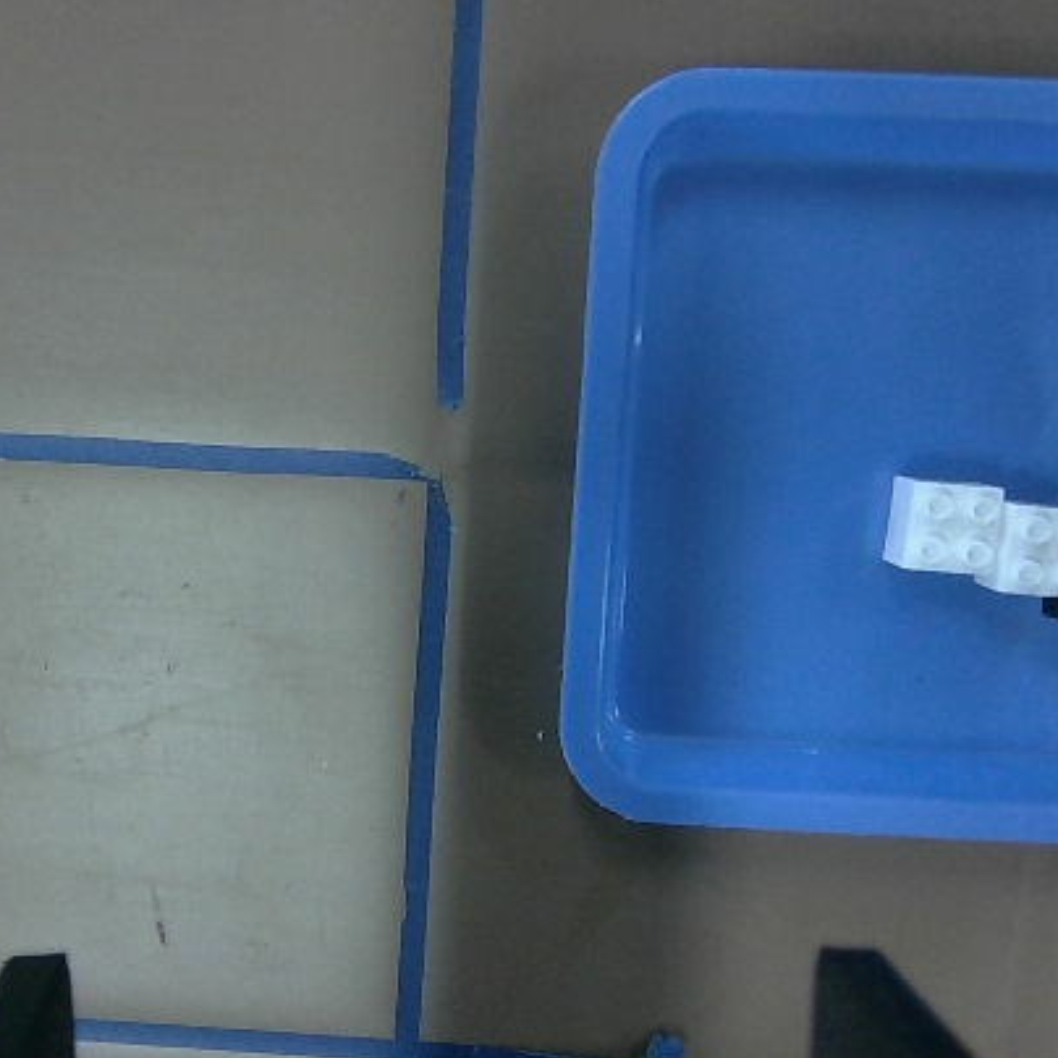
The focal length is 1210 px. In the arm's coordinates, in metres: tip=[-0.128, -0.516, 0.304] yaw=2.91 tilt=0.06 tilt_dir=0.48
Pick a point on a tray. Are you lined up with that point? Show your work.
Tray: pixel (640, 420)
Where the gripper would land: (424, 560)
Error right in the picture ≈ 0.081 m
Error up in the picture ≈ 0.053 m
Picture right, in the arm's axes = (cos(yaw), sin(yaw)) = (cos(2.91), sin(2.91)) = (-0.973, 0.230)
Picture up, in the arm's axes = (-sin(yaw), cos(yaw)) = (-0.230, -0.973)
Move = error right · picture right + error up · picture up = 0.081 · (-0.973, 0.230) + 0.053 · (-0.230, -0.973) = (-0.091, -0.033) m
New position = tip + move = (-0.128, -0.516) + (-0.091, -0.033) = (-0.219, -0.549) m
Length of the move = √((-0.091)² + (-0.033)²) = 0.097 m
Lined up (within 0.02 m)? 0.097 ≥ 0.02, so no
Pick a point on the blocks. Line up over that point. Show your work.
Blocks: pixel (988, 535)
Where the gripper would land: (424, 560)
Error right in the picture ≈ 0.203 m
Error up in the picture ≈ 0.012 m
Picture right, in the arm's axes = (cos(yaw), sin(yaw)) = (cos(2.91), sin(2.91)) = (-0.973, 0.230)
Picture up, in the arm's axes = (-sin(yaw), cos(yaw)) = (-0.230, -0.973)
Move = error right · picture right + error up · picture up = 0.203 · (-0.973, 0.230) + 0.012 · (-0.230, -0.973) = (-0.200, 0.035) m
New position = tip + move = (-0.128, -0.516) + (-0.200, 0.035) = (-0.328, -0.481) m
Length of the move = √((-0.200)² + 0.035²) = 0.203 m
Lined up before moving (within 0.02 m)? 0.203 ≥ 0.02, so no
